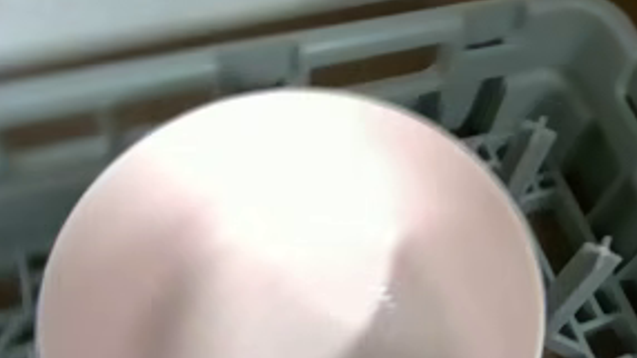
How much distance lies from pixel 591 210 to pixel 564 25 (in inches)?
3.45

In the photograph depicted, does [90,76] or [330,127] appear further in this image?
[90,76]

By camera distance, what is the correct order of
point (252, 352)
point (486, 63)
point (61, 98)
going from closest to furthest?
point (252, 352) < point (61, 98) < point (486, 63)

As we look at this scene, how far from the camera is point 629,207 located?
11.88 inches

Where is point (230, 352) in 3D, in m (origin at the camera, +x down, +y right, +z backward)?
(0.049, -0.024, -0.211)

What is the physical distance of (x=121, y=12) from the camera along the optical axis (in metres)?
0.365

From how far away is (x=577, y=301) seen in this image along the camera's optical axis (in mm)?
263

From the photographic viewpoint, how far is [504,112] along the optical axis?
0.335m

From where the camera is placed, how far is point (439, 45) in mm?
300

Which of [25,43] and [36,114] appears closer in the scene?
[36,114]

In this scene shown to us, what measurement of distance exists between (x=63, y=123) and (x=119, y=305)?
9.1 centimetres

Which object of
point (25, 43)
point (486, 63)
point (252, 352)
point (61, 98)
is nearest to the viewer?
point (252, 352)

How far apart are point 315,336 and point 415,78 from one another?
13.5 cm

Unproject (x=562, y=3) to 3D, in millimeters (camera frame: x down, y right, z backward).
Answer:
(-74, 102, -293)

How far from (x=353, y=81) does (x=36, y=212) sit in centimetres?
13.4

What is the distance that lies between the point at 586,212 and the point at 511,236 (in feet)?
0.512

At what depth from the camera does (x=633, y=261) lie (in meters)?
0.304

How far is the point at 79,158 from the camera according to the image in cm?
28.2

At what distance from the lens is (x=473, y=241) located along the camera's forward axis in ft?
0.680

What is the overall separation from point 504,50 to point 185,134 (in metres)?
0.156

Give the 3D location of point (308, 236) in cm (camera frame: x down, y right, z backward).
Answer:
(1.8, -0.2, -22.6)

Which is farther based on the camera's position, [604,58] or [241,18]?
[241,18]

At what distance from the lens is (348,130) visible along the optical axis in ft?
0.708
